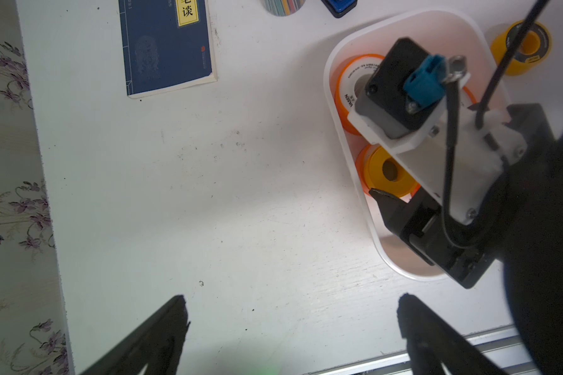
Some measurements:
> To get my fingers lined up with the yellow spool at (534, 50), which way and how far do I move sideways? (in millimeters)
278 mm to the right
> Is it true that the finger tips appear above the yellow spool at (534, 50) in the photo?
no
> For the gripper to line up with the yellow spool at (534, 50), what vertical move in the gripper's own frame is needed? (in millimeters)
109 mm up
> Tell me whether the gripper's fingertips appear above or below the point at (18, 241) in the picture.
below
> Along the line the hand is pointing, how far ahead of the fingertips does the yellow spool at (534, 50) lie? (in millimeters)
~228 mm
